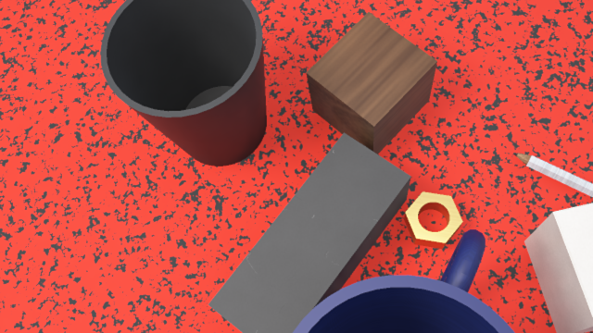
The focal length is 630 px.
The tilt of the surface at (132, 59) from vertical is 7°.
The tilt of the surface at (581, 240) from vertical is 90°.
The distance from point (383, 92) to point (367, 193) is 2 inches.
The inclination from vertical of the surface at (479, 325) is 3°.
